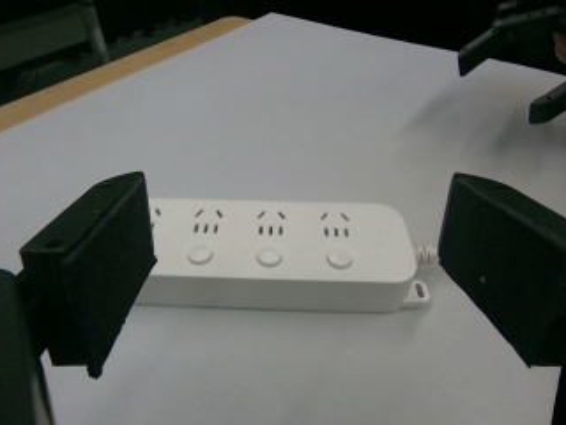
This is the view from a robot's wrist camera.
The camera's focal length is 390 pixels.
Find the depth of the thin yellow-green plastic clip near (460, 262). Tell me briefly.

No thin yellow-green plastic clip in view, so I can't say.

